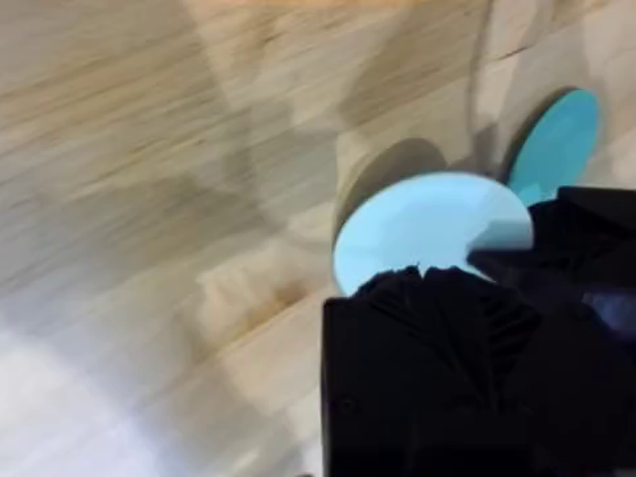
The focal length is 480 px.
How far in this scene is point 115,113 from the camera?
17.0 cm

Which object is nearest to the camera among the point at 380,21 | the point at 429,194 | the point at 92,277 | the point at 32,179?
the point at 32,179

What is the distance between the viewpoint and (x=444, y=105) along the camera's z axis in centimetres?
27.9

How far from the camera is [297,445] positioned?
1.191 feet

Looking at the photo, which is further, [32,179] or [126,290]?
[126,290]

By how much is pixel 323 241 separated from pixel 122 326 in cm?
11.3

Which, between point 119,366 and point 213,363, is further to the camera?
point 213,363

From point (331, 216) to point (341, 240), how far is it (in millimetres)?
16

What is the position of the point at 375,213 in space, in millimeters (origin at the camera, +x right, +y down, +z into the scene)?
(31, -13, 264)

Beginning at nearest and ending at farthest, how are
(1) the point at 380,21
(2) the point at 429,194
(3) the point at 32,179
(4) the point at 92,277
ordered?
(3) the point at 32,179 → (4) the point at 92,277 → (1) the point at 380,21 → (2) the point at 429,194

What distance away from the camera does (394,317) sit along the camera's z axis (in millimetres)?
153

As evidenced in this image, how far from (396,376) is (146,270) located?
0.127 m

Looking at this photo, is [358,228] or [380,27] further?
[358,228]

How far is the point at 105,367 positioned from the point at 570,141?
0.365 m

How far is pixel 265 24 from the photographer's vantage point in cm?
18.8

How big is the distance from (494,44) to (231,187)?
0.179m

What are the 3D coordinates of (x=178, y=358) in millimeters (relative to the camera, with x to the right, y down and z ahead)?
(-72, 62, 246)

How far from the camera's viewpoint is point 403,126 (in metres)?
0.266

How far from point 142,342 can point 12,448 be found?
0.071 meters

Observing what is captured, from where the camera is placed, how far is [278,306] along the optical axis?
27.4cm

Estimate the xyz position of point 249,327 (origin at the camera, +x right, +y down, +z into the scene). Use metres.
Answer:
(-0.038, 0.050, 0.268)

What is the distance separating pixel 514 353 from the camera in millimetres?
137

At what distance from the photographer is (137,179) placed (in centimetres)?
18.7
